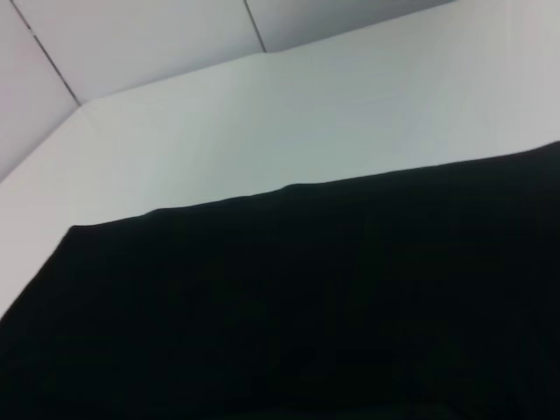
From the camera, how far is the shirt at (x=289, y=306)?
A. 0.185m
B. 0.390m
B. 0.390m
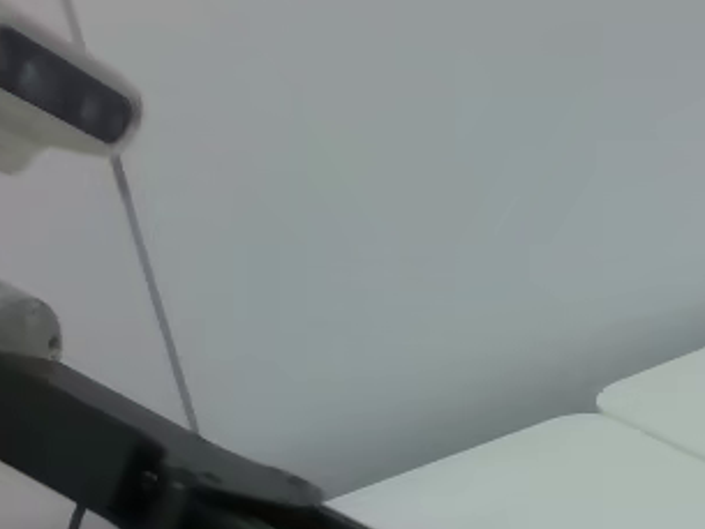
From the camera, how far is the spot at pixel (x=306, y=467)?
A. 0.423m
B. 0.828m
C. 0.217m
B. 0.828m
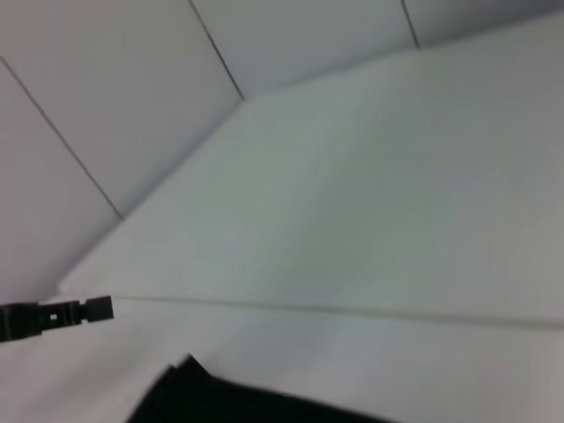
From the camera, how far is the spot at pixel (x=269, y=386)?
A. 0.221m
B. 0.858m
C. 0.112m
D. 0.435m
D. 0.435m
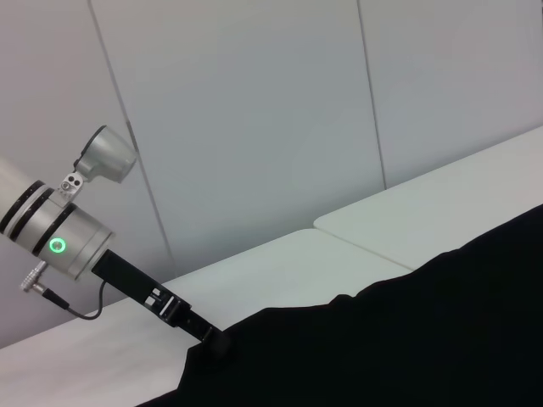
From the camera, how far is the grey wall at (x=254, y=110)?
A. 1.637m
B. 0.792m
B. 0.792m
